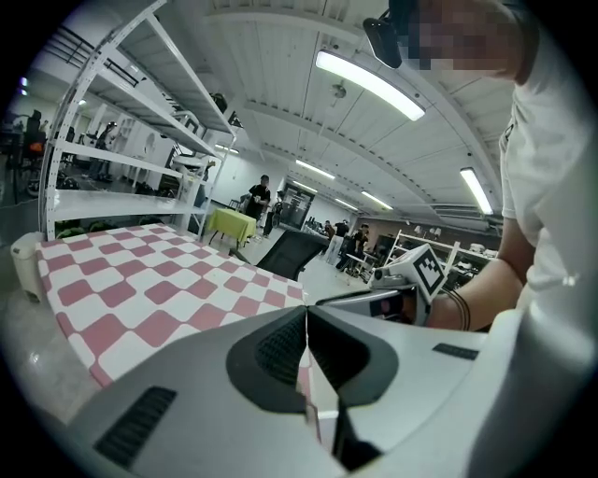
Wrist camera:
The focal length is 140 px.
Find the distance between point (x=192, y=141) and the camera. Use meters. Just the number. 1.2
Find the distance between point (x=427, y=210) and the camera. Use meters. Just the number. 3.4
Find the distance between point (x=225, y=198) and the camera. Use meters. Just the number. 4.5
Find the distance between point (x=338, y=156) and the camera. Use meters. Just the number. 3.3
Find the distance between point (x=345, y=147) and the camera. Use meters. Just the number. 2.5
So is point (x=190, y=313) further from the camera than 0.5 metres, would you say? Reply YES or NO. NO.
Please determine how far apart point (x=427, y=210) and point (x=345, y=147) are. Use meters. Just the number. 3.2
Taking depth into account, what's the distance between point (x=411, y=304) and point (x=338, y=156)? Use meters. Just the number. 3.9
